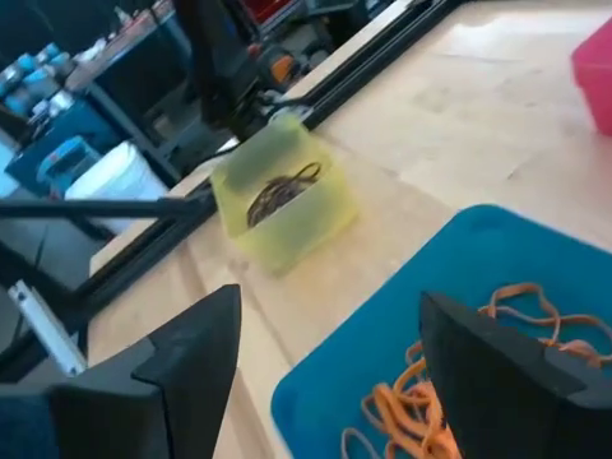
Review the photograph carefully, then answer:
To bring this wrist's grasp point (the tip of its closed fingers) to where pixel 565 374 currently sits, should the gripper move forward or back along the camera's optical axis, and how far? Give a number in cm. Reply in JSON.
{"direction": "back", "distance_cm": 4.5}

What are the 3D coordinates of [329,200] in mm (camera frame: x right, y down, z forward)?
(22, -27, 397)

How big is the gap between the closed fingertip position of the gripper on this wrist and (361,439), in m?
0.193

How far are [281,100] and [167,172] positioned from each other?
7.022 ft

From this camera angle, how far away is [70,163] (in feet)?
7.555

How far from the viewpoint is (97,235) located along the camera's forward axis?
2.589m

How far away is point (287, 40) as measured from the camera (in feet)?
9.225

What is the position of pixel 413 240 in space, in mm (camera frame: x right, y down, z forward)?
(93, 9, 362)

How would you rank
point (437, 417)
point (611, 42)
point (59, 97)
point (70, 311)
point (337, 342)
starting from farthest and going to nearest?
point (59, 97) → point (70, 311) → point (611, 42) → point (337, 342) → point (437, 417)

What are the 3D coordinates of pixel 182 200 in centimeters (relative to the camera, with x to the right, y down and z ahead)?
(-17.2, -4.0, 57.3)

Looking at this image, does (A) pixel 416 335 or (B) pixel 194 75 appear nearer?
(A) pixel 416 335

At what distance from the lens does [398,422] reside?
248 mm

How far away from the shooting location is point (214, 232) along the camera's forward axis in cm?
55.9

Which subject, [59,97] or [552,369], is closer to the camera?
[552,369]

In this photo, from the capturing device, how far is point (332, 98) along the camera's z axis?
60.3cm

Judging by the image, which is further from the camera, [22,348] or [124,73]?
[124,73]

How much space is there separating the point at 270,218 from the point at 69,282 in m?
0.383

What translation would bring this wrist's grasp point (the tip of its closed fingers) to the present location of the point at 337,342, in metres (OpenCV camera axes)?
(0.011, 0.050, 0.147)

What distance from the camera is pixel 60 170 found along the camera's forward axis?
2.309 meters

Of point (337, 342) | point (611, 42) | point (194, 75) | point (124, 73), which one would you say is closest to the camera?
point (337, 342)

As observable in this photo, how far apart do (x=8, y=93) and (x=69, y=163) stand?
480 millimetres

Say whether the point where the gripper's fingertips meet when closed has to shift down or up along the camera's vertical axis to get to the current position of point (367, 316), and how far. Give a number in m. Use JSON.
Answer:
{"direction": "down", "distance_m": 0.034}

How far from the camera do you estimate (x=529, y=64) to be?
437mm

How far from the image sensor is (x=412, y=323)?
27.0 centimetres

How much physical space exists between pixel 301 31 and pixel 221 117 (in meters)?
2.570

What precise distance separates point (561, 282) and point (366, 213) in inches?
7.54

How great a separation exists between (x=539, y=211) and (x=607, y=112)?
0.085 metres
